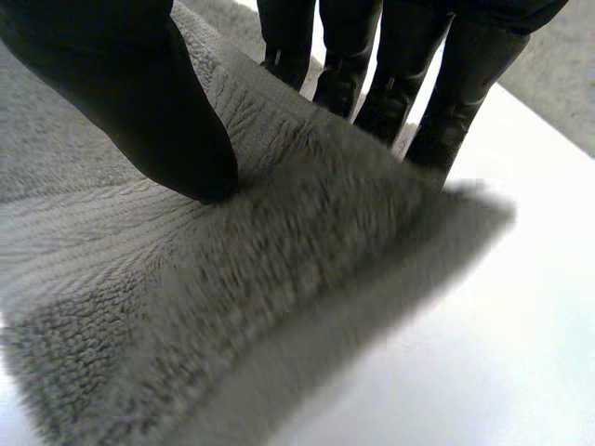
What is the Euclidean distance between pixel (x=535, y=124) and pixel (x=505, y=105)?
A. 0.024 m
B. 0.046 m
B
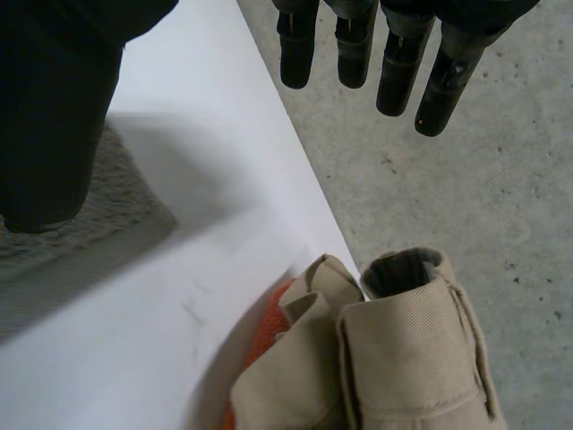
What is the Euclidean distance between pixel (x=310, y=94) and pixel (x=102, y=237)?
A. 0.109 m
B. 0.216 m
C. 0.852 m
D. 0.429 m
D
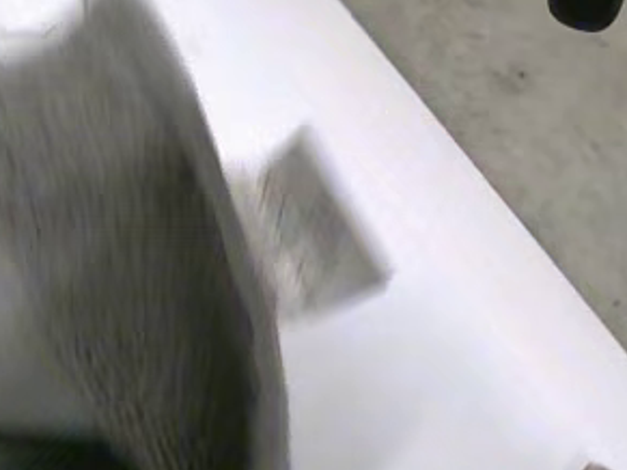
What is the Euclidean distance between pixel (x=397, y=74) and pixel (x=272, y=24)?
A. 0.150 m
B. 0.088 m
A
